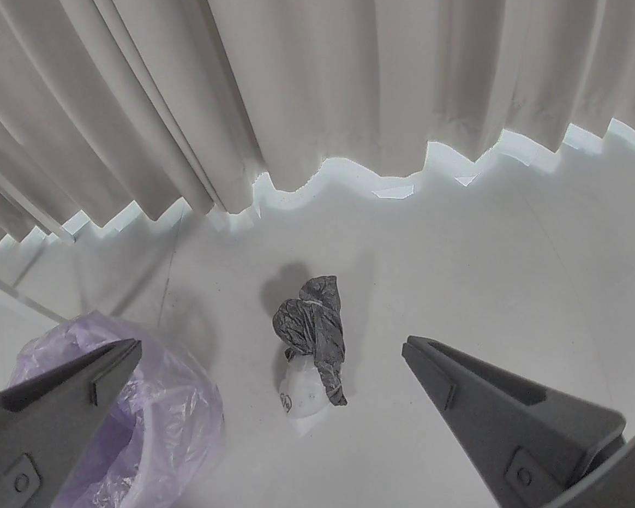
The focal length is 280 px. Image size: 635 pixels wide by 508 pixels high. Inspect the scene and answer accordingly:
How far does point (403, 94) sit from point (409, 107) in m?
0.03

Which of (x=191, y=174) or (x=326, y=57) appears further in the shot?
(x=191, y=174)

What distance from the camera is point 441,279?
0.50 meters

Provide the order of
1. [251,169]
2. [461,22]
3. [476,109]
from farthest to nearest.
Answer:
[251,169]
[476,109]
[461,22]

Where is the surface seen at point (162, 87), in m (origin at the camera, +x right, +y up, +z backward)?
(-0.231, 0.250, -0.338)

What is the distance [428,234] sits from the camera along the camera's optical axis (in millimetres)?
547

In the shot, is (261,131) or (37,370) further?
(261,131)

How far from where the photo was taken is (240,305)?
1.704 ft

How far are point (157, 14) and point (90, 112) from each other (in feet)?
0.83

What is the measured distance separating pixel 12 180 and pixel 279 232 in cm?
76.3

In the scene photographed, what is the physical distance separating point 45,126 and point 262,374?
26.79 inches

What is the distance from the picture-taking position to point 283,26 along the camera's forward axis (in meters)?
0.34

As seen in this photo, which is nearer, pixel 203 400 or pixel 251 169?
pixel 203 400

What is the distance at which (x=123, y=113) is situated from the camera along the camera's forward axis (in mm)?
431

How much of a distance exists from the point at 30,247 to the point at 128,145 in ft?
2.20

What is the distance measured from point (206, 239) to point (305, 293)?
1.077 ft

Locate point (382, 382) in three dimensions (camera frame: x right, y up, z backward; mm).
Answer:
(102, -198, -428)

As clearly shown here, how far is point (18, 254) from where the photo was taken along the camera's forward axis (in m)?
0.67

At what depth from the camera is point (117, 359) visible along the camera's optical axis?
0.232 ft

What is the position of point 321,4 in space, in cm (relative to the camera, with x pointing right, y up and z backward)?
(2.2, 37.5, -33.2)

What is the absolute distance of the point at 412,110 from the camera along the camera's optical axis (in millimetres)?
455

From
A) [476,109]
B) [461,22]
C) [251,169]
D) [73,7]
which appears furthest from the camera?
[251,169]

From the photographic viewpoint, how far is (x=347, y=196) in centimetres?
62.2
